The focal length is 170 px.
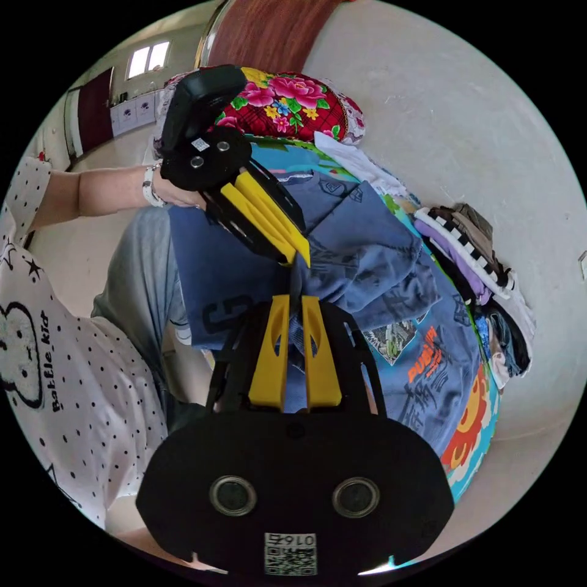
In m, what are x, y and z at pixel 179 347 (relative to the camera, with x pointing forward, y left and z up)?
(0.572, 0.458, -0.191)

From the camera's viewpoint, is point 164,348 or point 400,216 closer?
point 400,216

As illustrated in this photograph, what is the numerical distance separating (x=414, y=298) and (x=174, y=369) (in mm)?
775

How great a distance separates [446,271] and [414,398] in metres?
0.41

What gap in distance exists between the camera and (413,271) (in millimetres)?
291

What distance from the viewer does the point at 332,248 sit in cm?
24.7

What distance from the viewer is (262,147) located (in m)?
0.39

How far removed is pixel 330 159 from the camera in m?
0.48

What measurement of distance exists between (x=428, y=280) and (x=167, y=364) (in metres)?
0.85

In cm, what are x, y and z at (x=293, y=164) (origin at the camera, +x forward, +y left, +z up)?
(38.6, 0.7, 36.2)

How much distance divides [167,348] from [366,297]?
2.285ft

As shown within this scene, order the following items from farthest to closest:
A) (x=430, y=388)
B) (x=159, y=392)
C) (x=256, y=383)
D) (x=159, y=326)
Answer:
(x=159, y=326) > (x=159, y=392) > (x=430, y=388) > (x=256, y=383)

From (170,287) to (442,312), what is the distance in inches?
23.80

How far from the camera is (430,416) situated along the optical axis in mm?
178

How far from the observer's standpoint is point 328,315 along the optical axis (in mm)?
99

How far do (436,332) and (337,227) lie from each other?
27.2 centimetres

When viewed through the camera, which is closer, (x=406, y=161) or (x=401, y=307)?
(x=401, y=307)

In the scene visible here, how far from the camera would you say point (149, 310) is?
28.6 centimetres

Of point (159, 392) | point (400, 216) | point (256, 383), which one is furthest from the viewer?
point (400, 216)

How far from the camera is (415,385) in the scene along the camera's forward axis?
0.634 feet

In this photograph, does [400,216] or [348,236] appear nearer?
[348,236]

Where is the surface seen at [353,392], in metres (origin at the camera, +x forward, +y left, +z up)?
(0.061, -0.023, -0.037)

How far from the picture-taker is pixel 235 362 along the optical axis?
7.1cm
